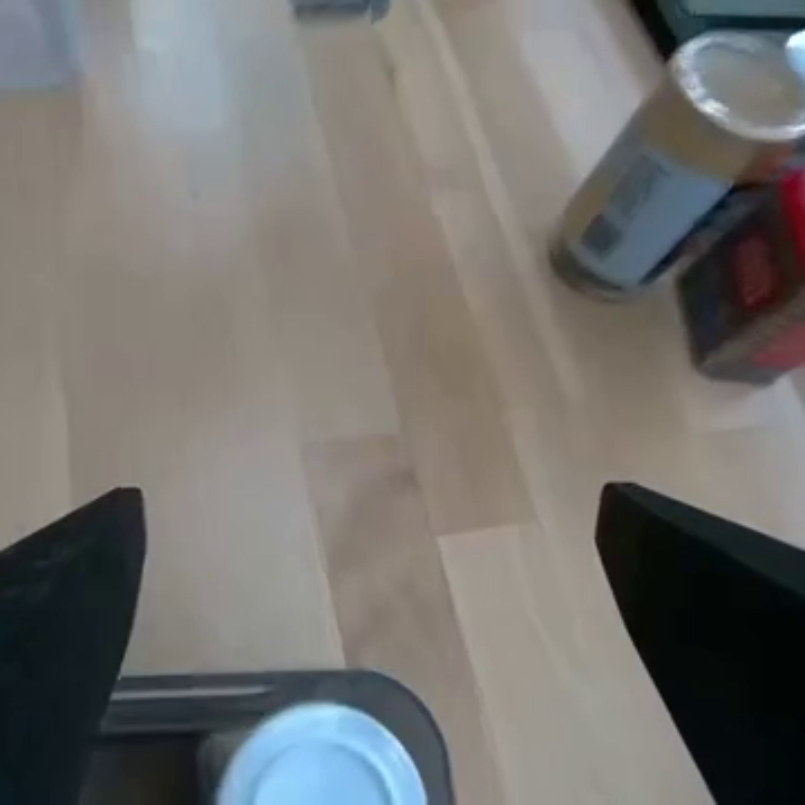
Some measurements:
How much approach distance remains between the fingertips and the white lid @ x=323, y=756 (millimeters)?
22
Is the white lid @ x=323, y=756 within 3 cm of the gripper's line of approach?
no
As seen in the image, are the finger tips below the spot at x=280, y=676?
no
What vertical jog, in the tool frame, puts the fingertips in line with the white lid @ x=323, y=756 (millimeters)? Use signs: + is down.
68
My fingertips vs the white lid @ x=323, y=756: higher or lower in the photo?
higher
